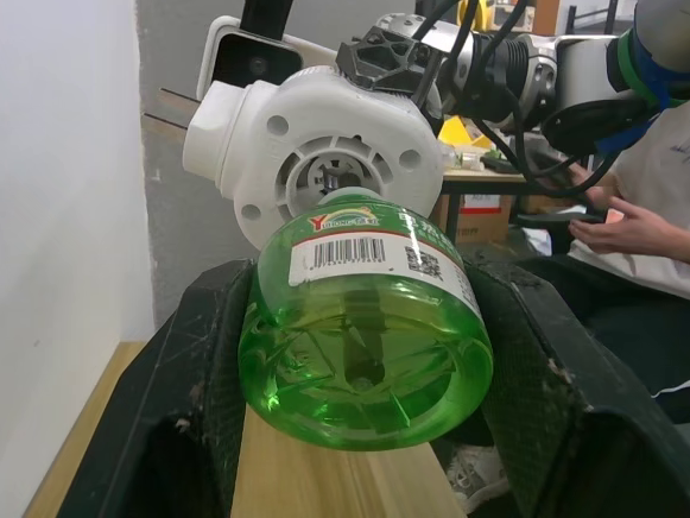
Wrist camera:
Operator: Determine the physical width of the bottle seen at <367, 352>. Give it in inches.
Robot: 1.6 in
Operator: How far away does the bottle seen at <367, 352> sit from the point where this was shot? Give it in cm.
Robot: 7.5 cm
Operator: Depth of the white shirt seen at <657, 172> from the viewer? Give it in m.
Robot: 0.949 m
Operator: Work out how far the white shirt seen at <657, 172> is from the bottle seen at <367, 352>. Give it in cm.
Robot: 112.7 cm
